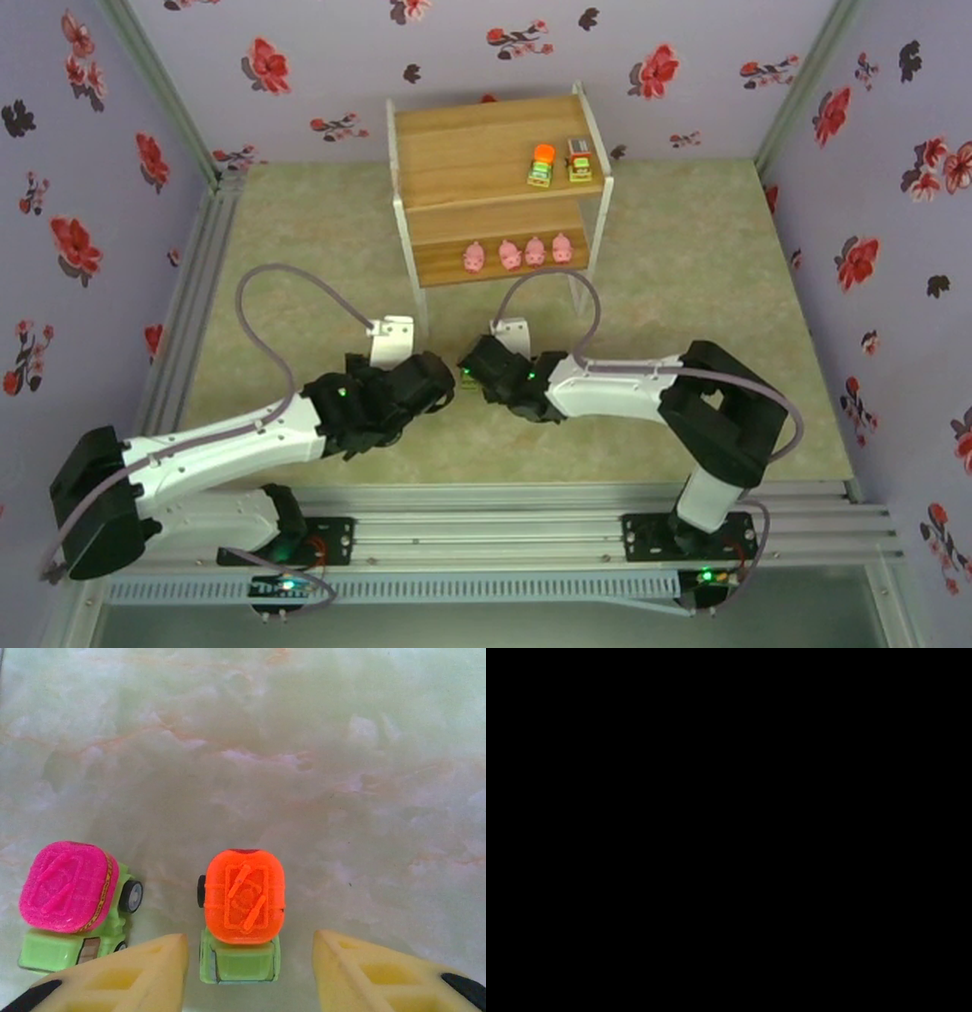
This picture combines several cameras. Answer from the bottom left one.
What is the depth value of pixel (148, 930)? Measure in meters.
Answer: 0.122 meters
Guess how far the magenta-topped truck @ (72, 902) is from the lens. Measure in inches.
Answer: 3.6 inches
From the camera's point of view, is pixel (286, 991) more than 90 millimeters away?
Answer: yes
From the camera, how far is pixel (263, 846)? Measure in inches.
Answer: 5.0 inches
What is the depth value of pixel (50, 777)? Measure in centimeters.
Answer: 13.5 centimeters
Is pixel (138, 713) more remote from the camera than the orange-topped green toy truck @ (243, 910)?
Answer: yes
